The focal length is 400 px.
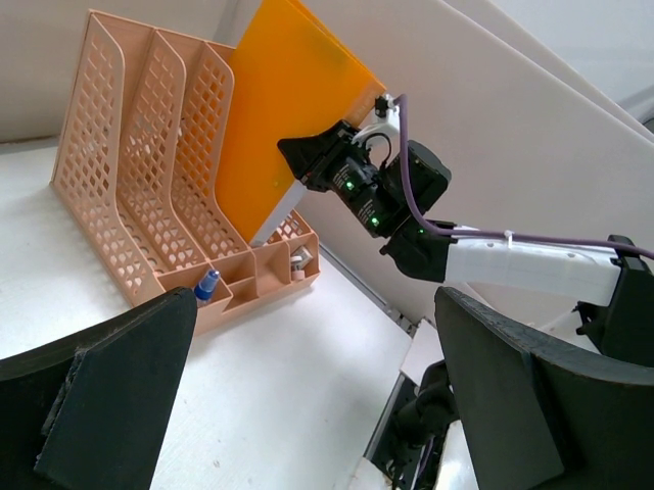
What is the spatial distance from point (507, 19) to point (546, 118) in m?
0.179

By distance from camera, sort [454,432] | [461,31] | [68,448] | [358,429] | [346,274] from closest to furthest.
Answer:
1. [68,448]
2. [358,429]
3. [461,31]
4. [454,432]
5. [346,274]

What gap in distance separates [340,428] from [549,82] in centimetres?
64.3

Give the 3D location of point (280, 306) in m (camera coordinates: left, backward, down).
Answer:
(0.087, -0.701, 0.098)

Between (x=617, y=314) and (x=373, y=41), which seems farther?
(x=373, y=41)

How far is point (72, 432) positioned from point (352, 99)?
50.6cm

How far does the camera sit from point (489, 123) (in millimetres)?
701

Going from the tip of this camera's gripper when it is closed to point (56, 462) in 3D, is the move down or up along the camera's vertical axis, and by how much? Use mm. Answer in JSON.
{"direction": "down", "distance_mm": 23}

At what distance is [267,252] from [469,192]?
15.63 inches

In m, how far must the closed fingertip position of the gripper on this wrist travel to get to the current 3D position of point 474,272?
0.359

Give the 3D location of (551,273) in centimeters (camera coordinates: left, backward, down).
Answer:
(-24.4, -43.9, 2.5)

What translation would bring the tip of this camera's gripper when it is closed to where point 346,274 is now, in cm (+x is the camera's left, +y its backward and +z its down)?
(-4.3, -75.1, 3.6)

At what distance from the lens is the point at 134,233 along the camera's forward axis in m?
0.621

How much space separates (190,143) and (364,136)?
11.86 inches

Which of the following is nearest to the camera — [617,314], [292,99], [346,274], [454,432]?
[617,314]

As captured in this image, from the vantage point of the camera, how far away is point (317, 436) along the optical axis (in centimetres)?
57.1

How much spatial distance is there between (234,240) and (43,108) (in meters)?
0.371

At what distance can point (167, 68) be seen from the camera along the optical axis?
0.518 m

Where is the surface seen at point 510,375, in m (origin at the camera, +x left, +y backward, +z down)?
(-0.040, -0.089, 0.028)

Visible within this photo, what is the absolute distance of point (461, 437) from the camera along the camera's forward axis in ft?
2.399

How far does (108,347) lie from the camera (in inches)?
3.57

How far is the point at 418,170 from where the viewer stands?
0.451m

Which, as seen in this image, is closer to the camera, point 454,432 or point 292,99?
point 292,99

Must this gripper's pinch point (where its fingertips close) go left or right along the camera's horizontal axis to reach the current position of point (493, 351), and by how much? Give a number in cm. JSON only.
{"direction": "right", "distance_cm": 4.6}

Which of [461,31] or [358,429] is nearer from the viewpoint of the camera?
[358,429]

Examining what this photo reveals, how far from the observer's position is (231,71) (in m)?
0.561

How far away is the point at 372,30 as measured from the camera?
0.726 m
